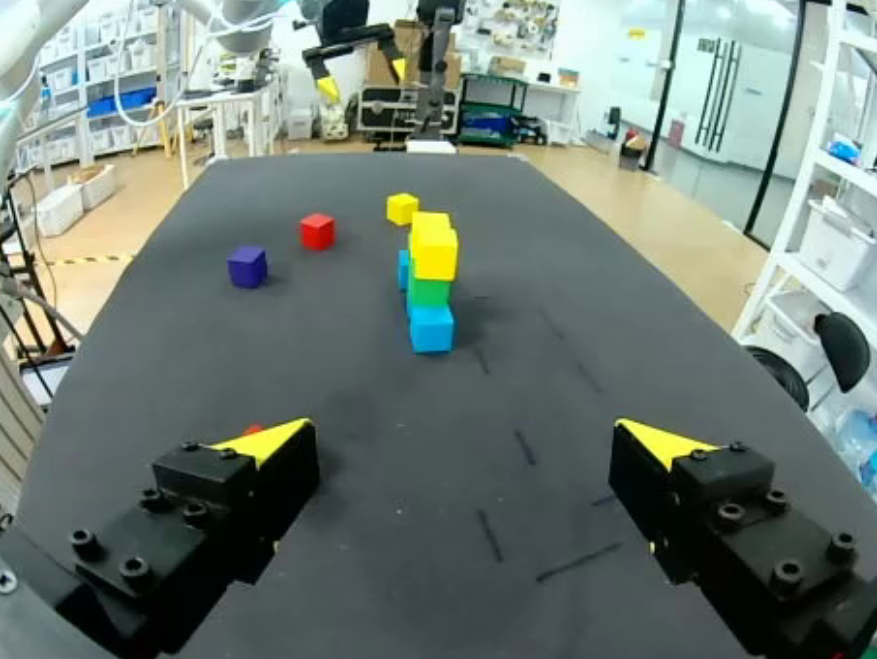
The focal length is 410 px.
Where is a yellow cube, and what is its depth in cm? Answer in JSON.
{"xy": [434, 249], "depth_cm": 30.4}
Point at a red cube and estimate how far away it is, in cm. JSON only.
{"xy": [318, 227], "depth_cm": 43.1}
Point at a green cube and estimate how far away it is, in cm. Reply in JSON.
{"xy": [421, 291], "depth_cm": 32.4}
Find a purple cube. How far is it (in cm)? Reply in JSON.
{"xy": [248, 268], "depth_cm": 35.4}
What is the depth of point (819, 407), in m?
0.852
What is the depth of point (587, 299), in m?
0.428
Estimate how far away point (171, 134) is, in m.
3.279
